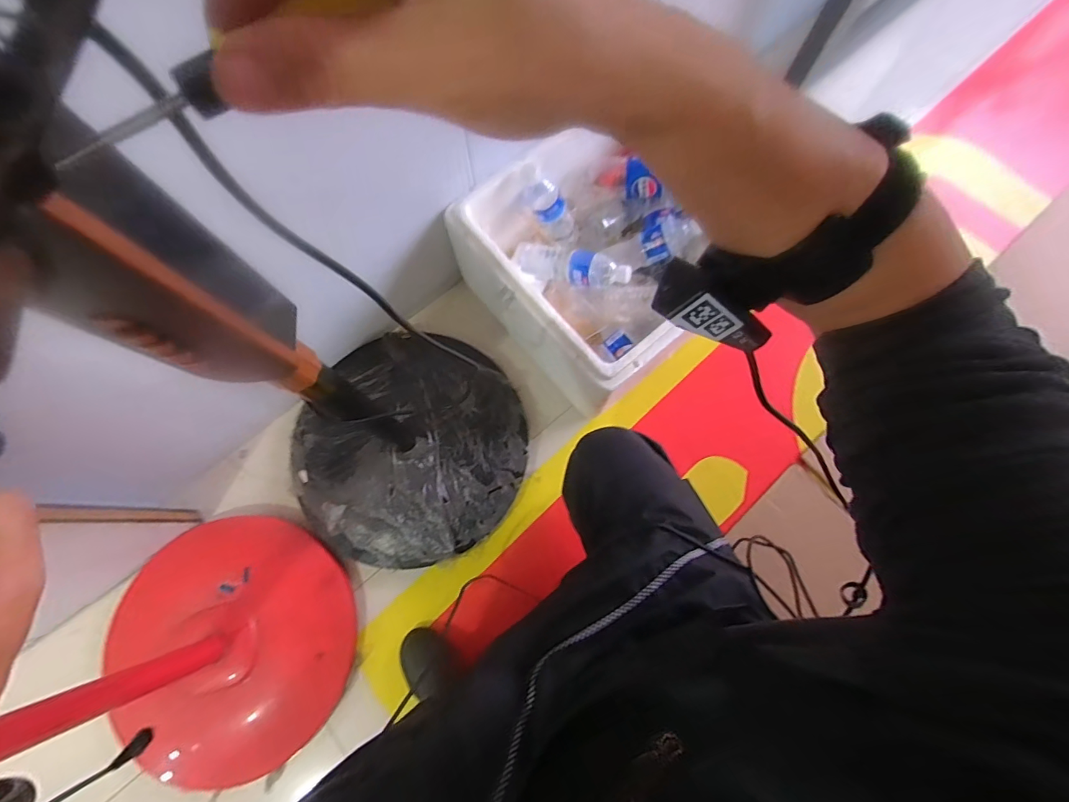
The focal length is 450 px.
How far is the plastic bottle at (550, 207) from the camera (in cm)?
83.0
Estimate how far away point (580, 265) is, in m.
0.85
